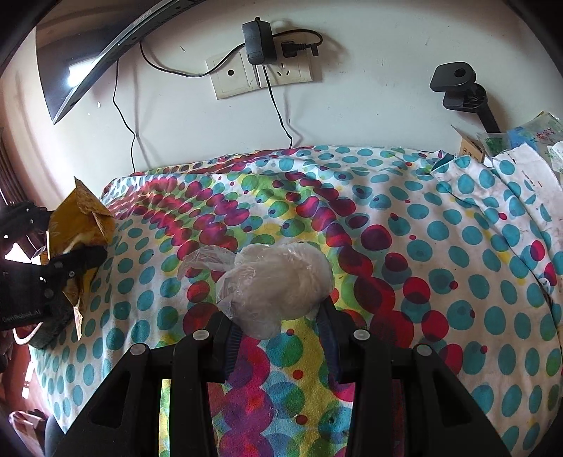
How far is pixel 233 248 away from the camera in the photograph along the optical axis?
0.206 meters

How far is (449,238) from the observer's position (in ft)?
0.505

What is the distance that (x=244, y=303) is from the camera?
89 mm

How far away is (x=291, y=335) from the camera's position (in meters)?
0.133

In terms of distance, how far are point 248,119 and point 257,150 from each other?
6.4cm

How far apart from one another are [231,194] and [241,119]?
0.164 m

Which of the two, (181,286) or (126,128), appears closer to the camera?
(181,286)

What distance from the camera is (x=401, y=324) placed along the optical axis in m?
0.119

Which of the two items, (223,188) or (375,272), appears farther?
(223,188)

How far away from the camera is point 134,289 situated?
0.629ft

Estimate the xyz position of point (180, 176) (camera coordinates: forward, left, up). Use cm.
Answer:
(33.0, 17.0, 10.7)

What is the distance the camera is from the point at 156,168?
17.00 inches

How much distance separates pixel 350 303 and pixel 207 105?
0.392 m

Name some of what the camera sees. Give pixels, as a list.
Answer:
- clear plastic bag (278, 281)

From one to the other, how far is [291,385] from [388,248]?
0.129 m

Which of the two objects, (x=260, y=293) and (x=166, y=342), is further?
(x=166, y=342)

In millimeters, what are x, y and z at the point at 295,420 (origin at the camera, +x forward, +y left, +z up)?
(91, -8, -104)

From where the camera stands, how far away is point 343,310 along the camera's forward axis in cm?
13.5
